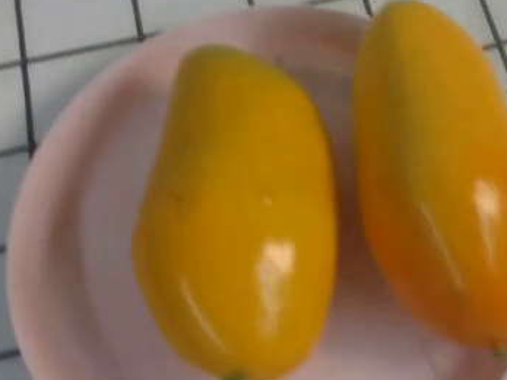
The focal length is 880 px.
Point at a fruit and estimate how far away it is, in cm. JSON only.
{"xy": [235, 236], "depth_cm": 25.3}
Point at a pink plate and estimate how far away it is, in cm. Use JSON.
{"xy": [92, 345], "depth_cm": 31.1}
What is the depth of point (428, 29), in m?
0.307
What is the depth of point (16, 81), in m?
0.369
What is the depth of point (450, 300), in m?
0.270
